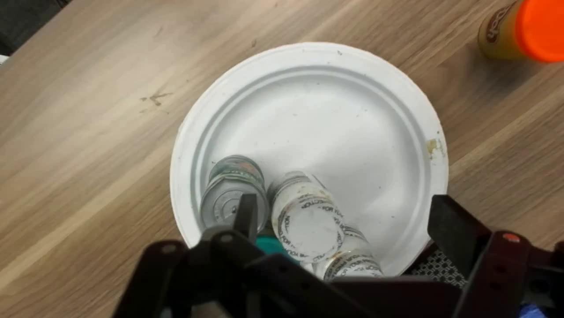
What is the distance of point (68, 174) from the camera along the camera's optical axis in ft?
0.86

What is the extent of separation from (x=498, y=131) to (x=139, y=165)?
0.30 metres

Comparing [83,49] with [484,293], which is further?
[83,49]

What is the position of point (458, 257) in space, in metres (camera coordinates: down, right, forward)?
(0.040, 0.072, 0.134)

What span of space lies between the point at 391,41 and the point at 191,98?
0.532 ft

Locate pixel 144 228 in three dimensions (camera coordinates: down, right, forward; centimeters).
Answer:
(5.8, -11.8, 27.5)

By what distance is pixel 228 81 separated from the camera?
9.16 inches

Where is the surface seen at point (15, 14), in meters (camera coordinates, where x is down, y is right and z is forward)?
(-0.545, -1.003, 1.211)

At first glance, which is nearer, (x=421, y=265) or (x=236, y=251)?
(x=236, y=251)

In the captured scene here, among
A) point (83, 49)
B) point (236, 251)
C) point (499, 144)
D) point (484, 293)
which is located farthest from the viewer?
point (499, 144)

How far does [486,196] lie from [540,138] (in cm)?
6.5

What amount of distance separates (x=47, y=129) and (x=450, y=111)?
32.3cm

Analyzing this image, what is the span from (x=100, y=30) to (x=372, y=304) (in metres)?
0.26

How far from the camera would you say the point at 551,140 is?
0.898 ft

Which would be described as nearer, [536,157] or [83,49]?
[83,49]

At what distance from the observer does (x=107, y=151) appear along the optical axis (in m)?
0.26

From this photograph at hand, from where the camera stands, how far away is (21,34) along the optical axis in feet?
4.02

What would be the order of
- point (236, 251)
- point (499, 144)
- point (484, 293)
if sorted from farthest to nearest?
point (499, 144) → point (236, 251) → point (484, 293)

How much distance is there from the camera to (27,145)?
0.843 ft

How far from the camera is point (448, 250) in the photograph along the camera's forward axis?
0.14 m

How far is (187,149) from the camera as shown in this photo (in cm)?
24.3

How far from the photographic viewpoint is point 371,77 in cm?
23.5

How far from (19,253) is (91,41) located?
0.19 metres
